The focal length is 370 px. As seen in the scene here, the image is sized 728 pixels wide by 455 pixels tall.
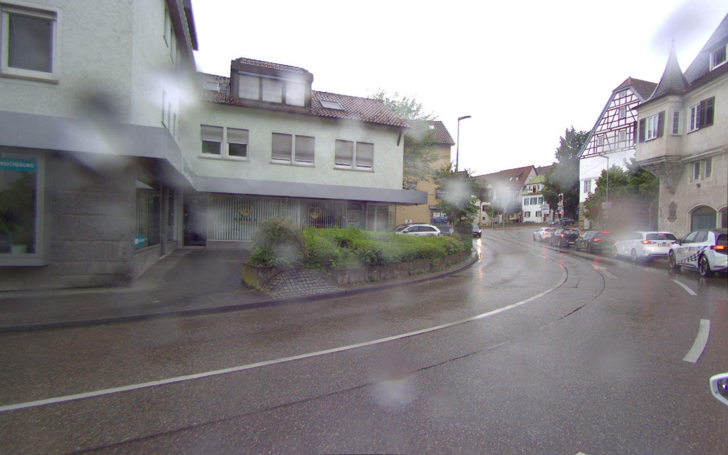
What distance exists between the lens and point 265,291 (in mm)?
8663

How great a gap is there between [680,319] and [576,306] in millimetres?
1553

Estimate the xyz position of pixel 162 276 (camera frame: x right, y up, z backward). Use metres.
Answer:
(-5.29, -1.15, -9.66)

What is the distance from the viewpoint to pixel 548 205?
77.6 meters

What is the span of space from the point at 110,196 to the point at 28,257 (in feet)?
6.30

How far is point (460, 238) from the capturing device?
1803 cm

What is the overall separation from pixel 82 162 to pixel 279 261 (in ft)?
15.9

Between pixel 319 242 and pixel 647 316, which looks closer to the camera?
pixel 647 316

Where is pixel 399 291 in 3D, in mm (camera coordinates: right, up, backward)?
(1048, -1910, -12165)

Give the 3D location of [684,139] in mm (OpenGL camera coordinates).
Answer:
(18610, 5095, -21857)

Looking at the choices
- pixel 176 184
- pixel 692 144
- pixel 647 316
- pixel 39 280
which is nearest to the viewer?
pixel 647 316

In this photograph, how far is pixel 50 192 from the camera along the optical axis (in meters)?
8.16

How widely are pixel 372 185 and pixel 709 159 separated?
18421 mm

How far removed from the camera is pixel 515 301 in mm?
8013

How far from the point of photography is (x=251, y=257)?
9.66 m

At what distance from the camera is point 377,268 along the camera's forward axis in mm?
11378

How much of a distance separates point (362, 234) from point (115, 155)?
308 inches

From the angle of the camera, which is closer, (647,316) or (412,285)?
(647,316)

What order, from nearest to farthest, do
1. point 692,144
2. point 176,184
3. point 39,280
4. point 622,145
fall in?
point 39,280 → point 176,184 → point 692,144 → point 622,145

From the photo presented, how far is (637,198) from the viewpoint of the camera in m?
33.2

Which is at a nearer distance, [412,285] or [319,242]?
[319,242]

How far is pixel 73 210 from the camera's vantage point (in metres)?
8.32

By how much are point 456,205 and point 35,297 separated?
15560 mm
